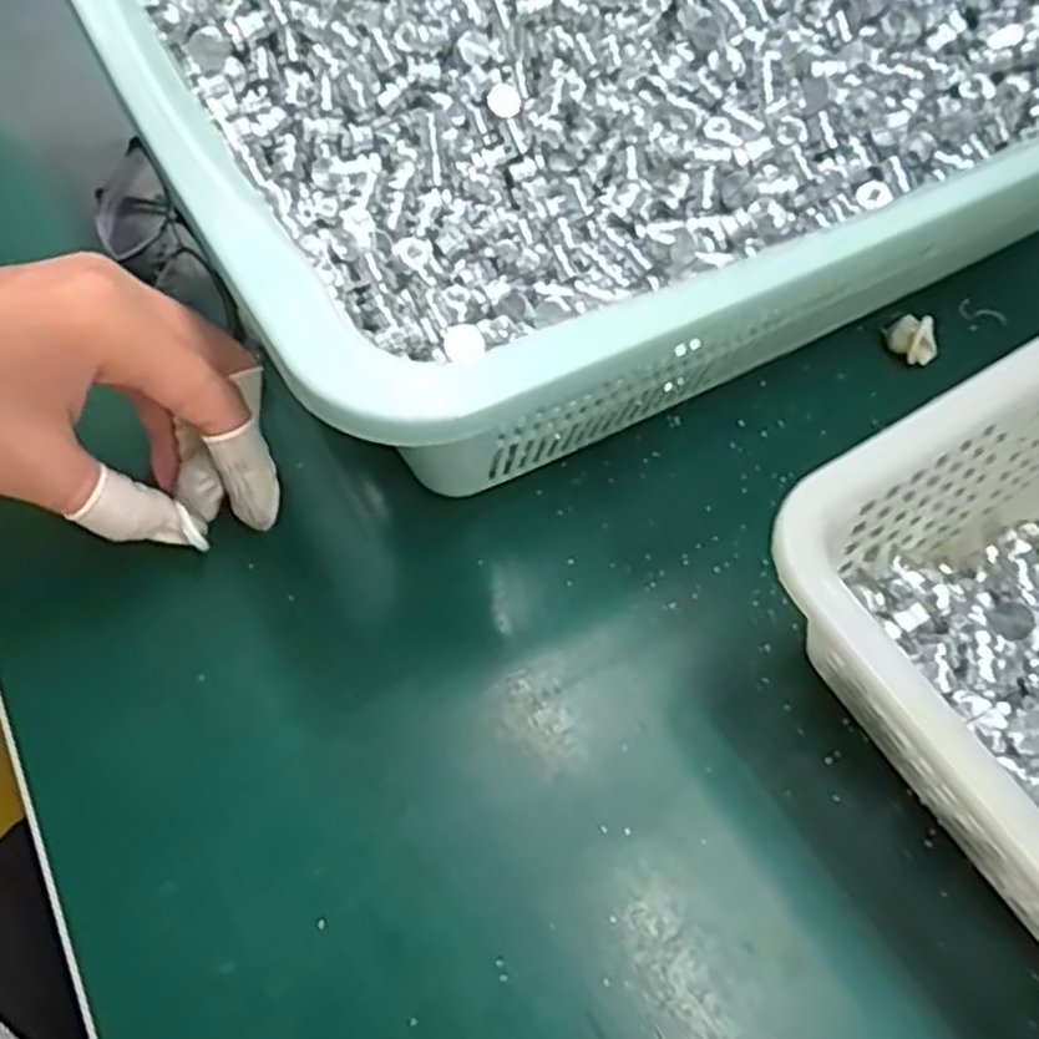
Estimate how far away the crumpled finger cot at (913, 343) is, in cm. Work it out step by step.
Endpoints: (884, 339), (936, 339)
True span ~ 2.2 cm
Apparent span = 936 - 884 = 52 px
Focal length ~ 890 px
Distance = focal length * true span / apparent span = 890 * 2.2 / 52 = 37.7 cm
